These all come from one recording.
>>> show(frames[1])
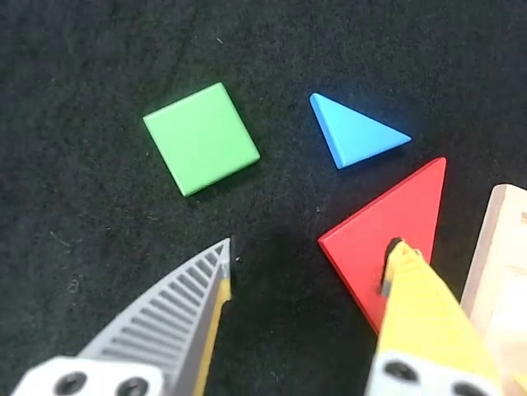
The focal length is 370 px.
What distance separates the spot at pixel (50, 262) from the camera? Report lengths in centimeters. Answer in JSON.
{"answer_cm": 14.7}
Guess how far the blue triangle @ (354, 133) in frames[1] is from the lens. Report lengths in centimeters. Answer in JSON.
{"answer_cm": 16.0}
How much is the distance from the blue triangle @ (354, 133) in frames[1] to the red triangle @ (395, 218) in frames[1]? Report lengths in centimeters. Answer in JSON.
{"answer_cm": 4.0}
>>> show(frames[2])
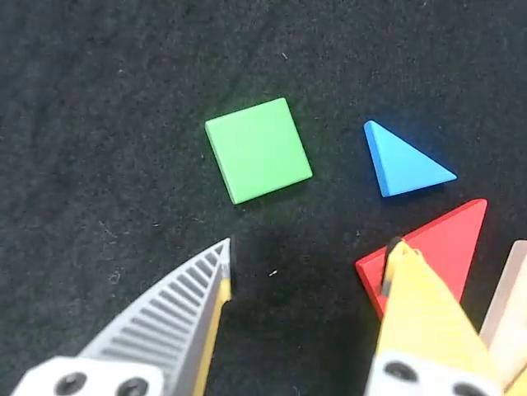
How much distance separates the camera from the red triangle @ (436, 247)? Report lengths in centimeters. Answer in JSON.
{"answer_cm": 16.2}
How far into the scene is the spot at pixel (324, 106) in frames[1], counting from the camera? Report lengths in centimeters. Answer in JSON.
{"answer_cm": 16.0}
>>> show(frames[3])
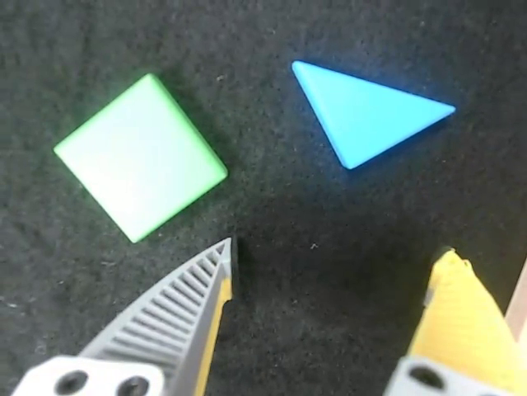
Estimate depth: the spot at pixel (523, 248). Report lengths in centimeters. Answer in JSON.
{"answer_cm": 12.5}
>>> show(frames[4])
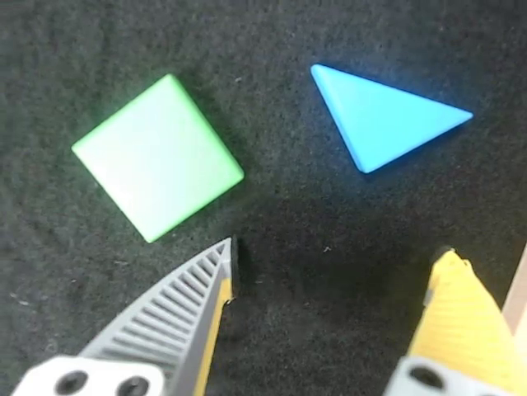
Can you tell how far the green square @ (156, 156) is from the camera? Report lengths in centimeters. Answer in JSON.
{"answer_cm": 10.6}
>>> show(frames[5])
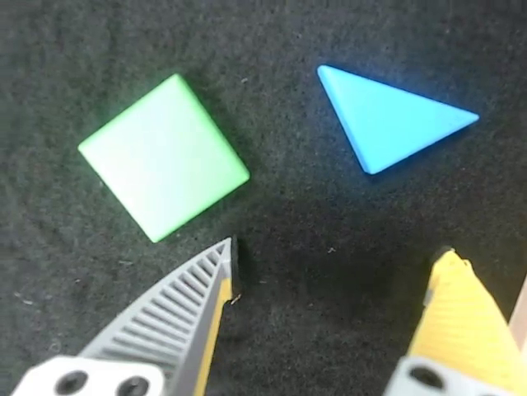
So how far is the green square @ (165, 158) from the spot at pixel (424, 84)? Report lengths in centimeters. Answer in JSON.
{"answer_cm": 7.9}
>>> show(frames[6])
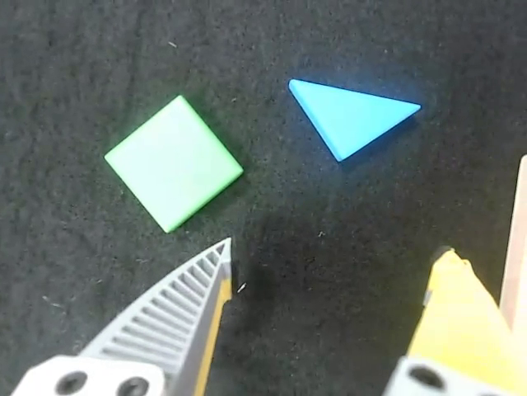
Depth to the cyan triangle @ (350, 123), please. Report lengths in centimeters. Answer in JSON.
{"answer_cm": 13.3}
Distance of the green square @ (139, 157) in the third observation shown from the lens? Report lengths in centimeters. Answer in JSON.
{"answer_cm": 10.6}
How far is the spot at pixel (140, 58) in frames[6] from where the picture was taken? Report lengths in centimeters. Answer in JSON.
{"answer_cm": 14.2}
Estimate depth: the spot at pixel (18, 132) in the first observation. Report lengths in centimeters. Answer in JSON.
{"answer_cm": 15.0}
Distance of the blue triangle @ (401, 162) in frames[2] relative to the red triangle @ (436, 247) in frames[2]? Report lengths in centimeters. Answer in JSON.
{"answer_cm": 4.0}
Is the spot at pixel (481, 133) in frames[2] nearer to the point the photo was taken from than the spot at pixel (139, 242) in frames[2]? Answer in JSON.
{"answer": false}
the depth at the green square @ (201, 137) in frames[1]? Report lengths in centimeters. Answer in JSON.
{"answer_cm": 15.0}
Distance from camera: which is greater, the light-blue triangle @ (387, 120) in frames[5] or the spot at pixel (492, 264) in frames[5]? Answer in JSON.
{"answer": "spot at pixel (492, 264) in frames[5]"}
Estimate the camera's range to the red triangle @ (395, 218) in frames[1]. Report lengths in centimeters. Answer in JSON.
{"answer_cm": 15.8}
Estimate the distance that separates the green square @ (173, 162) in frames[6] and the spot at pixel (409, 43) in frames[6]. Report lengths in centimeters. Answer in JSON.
{"answer_cm": 9.9}
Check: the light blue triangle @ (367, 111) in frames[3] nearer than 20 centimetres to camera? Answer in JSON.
{"answer": true}
